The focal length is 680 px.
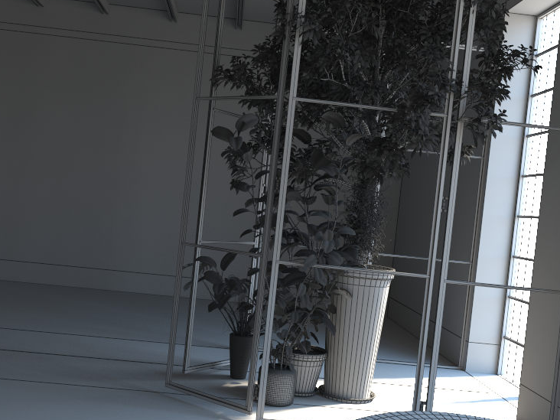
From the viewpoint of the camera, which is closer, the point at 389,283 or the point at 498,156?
the point at 389,283

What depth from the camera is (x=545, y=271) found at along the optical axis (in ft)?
17.1

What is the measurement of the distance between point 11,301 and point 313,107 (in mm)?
5318

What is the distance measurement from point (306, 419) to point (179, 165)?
6172mm

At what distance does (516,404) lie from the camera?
19.6 ft

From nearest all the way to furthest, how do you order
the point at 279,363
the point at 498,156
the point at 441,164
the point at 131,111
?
the point at 441,164
the point at 279,363
the point at 498,156
the point at 131,111

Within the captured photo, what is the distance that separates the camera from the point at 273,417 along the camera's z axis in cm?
485

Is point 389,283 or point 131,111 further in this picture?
point 131,111

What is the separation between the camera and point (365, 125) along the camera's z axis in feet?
17.7

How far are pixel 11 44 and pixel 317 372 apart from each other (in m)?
7.44

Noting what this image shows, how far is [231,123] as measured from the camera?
10.4 m

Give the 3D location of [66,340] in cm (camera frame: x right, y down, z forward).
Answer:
(-209, 128, 658)

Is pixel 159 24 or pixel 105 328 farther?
pixel 159 24

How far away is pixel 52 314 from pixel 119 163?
3141 mm

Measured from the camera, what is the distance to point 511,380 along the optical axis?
22.5 feet

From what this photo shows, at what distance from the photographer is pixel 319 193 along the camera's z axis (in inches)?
415

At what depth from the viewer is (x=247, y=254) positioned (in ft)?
15.6

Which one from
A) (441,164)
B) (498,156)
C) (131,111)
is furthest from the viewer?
(131,111)

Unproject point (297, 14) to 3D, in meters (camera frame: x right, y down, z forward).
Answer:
(0.12, -1.32, 4.61)

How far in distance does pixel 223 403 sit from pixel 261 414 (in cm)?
30

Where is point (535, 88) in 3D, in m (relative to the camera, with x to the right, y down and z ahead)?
(2.62, -1.25, 7.06)

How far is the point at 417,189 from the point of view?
31.9 ft

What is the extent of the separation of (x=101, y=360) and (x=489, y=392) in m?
3.57
